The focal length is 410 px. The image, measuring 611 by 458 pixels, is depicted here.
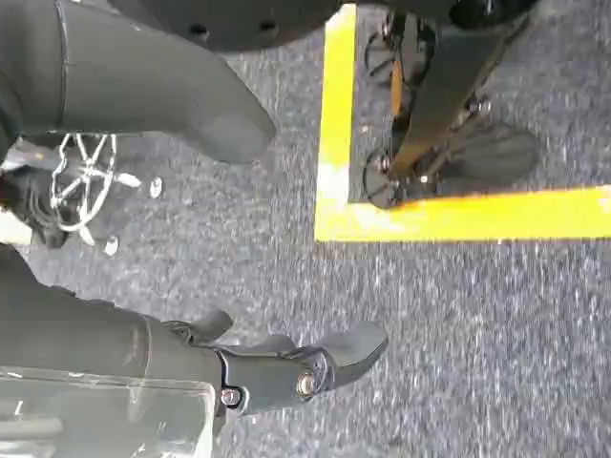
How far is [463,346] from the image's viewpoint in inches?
23.64

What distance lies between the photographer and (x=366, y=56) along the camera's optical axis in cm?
74.7

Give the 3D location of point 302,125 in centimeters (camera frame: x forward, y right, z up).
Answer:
(79.8, -0.8, 19.9)

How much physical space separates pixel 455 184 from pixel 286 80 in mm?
405

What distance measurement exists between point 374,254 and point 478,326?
0.606 ft

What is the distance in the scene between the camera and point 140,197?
99.2 cm

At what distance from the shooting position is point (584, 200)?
21.88 inches

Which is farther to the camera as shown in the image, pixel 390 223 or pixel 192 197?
pixel 192 197

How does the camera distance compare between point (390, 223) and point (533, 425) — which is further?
point (390, 223)

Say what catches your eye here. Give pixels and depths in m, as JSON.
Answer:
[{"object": "chair", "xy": [85, 180], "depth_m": 1.102}, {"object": "grey carpet floor", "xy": [491, 324], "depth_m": 0.588}]

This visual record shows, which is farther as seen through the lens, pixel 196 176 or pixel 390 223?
pixel 196 176

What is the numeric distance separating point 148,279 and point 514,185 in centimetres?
75.3

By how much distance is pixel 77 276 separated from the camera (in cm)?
106.5

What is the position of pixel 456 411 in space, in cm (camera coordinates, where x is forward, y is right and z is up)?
(58.7, 20.9, -25.5)

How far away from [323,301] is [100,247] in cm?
65.2

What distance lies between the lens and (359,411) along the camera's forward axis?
65.0 cm

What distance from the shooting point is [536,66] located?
613 mm

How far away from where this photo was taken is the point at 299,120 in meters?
0.804
